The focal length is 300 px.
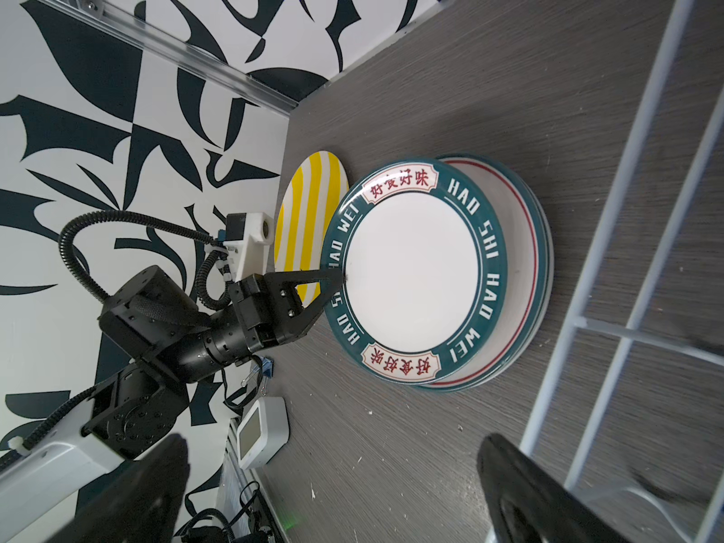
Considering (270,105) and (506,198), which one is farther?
(270,105)

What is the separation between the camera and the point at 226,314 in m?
0.30

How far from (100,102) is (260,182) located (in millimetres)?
318

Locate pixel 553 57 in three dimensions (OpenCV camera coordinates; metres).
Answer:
(0.154, -0.163, 0.262)

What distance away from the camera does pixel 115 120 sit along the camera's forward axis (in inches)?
21.28

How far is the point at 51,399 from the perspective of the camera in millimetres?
527

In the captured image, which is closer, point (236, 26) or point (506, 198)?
point (506, 198)

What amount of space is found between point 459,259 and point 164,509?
8.55 inches

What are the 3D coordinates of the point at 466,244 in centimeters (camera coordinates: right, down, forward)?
(7.7, -1.9, 23.5)

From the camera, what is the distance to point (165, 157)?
598mm

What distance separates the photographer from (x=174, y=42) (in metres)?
0.56

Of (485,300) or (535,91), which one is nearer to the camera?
(485,300)

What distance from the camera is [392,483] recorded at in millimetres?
332

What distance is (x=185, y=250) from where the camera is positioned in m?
0.64

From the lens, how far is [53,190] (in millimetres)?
498

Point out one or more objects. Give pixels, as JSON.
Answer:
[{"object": "blue clip", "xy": [267, 367]}]

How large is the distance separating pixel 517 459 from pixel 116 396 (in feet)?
1.13

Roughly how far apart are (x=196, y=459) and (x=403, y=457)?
0.65m
